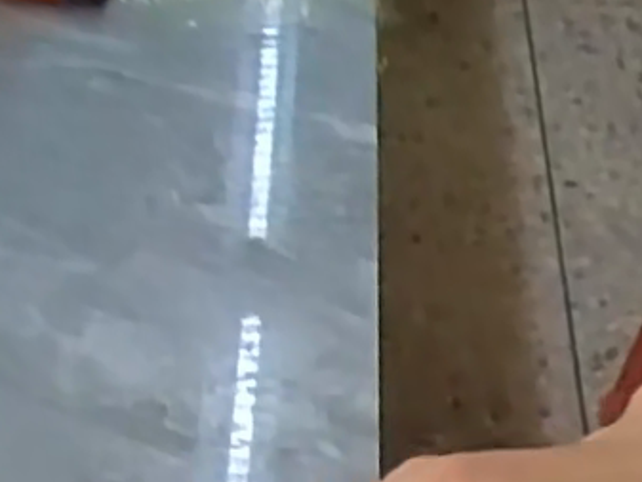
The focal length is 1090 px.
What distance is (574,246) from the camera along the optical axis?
1.35 m

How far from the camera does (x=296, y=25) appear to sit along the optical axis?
16.58 inches

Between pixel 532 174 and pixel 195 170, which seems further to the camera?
pixel 532 174

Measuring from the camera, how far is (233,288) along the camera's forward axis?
341mm

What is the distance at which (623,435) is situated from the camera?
283mm

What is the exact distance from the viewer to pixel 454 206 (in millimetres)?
1399

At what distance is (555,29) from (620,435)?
1.46 metres

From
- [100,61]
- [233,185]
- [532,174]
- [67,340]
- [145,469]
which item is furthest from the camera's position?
[532,174]

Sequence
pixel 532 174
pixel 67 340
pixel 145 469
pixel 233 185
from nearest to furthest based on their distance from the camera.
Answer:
pixel 145 469 → pixel 67 340 → pixel 233 185 → pixel 532 174

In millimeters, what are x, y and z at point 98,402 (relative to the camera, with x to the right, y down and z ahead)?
(-66, 48, 317)

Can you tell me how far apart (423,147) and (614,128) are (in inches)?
10.63

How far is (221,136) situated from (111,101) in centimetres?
4.8

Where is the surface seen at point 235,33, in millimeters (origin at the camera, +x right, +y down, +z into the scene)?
(-33, -80, 424)

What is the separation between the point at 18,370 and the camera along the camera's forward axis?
1.070ft

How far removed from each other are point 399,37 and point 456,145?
0.864 ft

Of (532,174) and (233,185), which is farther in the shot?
(532,174)

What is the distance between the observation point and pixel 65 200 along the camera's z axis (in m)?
0.37

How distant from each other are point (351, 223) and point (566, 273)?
1003mm

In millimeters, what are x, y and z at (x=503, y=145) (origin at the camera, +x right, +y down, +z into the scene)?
(247, -128, 1501)

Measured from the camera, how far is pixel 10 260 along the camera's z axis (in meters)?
0.36

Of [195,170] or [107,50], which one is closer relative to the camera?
[195,170]

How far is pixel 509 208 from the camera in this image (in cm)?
141.1

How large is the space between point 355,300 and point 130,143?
0.357 feet
